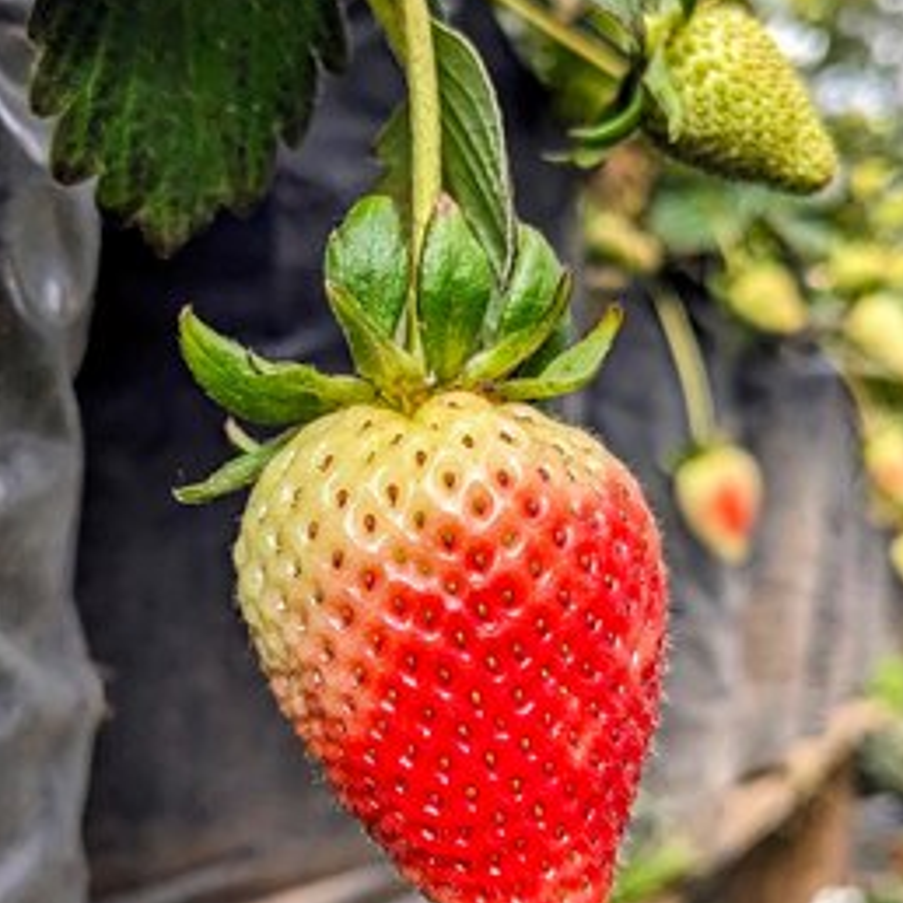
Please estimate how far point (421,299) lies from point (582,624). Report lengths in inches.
around 1.0 inches

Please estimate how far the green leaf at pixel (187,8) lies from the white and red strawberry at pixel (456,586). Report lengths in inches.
around 2.0 inches

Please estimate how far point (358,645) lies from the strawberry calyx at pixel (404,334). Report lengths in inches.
around 0.9 inches

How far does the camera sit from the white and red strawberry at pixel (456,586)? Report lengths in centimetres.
around 15.9 centimetres

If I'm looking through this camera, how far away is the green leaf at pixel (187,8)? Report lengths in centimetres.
around 17.6 centimetres

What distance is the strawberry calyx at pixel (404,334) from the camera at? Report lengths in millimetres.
around 163 millimetres

